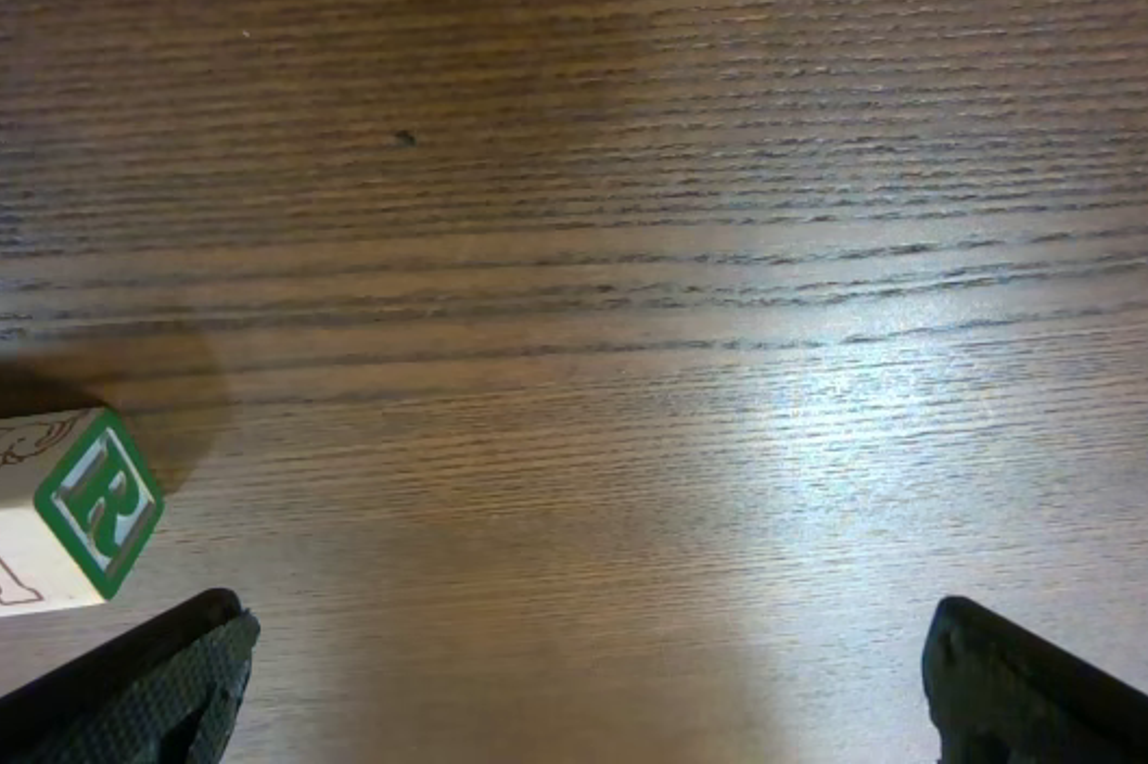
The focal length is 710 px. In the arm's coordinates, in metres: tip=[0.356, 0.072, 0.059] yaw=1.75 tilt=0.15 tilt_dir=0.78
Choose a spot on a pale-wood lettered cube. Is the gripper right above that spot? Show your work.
Pale-wood lettered cube: at (29, 493)
Spot straight below the gripper: (559, 369)
Gap right in the image ≈ -0.097 m
Gap up in the image ≈ -0.006 m
Image right, in the arm's axes = (cos(yaw), sin(yaw)) = (cos(1.75), sin(1.75)) = (-0.178, 0.984)
Image up, in the arm's axes = (-sin(yaw), cos(yaw)) = (-0.984, -0.178)
Move = gap right × image right + gap up × image up = -0.097 × (-0.178, 0.984) + (-0.006) × (-0.984, -0.178) = (0.023, -0.094) m
Goal = tip + move = (0.356, 0.072) + (0.023, -0.094) = (0.379, -0.022) m
Distance to move = √(0.023² + (-0.094)²) = 0.097 m
Lined up (within 0.02 m)? 0.097 ≥ 0.02, so no
